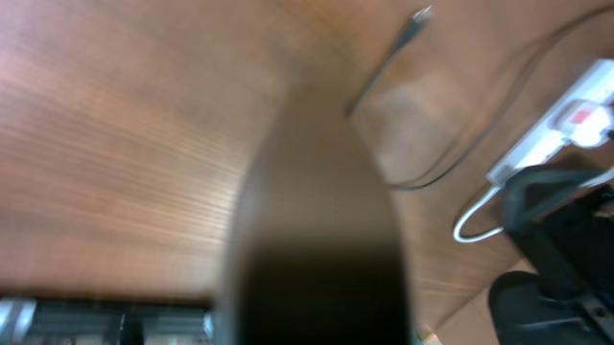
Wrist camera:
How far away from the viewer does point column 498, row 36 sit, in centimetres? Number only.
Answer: 31.6
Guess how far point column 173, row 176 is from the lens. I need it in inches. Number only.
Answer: 11.0
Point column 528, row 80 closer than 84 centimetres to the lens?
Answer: Yes
